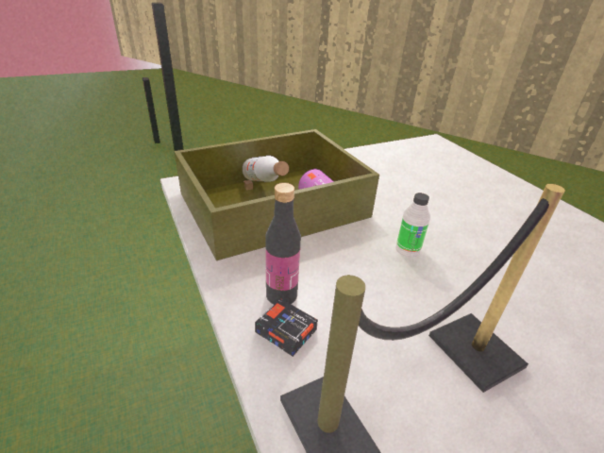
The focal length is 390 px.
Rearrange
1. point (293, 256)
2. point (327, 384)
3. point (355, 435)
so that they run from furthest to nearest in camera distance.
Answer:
point (293, 256) → point (355, 435) → point (327, 384)

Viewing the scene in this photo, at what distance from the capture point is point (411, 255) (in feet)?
2.75

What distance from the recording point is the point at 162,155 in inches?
106.18

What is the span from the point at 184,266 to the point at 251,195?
89.4 cm

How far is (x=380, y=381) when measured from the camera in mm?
590

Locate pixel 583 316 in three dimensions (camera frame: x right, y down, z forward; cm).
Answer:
(52.3, 16.7, 72.3)

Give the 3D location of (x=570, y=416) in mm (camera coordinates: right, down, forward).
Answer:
(387, 274, 560)

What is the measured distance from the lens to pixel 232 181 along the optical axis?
3.456 ft

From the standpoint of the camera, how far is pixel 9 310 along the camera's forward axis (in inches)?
59.38

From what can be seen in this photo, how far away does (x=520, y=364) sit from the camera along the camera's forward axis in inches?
24.04

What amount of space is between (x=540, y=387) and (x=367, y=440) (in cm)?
29.8

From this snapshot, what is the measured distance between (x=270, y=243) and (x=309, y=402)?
0.24 meters

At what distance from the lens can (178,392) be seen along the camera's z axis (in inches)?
49.80

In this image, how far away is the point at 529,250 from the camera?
1.662 ft

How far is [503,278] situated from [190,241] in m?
0.61

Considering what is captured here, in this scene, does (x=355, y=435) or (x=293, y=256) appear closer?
(x=355, y=435)

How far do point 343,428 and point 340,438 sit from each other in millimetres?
13

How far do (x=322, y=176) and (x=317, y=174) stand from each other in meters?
0.02

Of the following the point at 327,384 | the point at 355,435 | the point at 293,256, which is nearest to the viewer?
the point at 327,384

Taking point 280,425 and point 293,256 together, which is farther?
point 293,256

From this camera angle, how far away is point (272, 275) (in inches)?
26.32

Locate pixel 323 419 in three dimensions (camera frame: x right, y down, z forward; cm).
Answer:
(2.7, 24.7, 49.5)
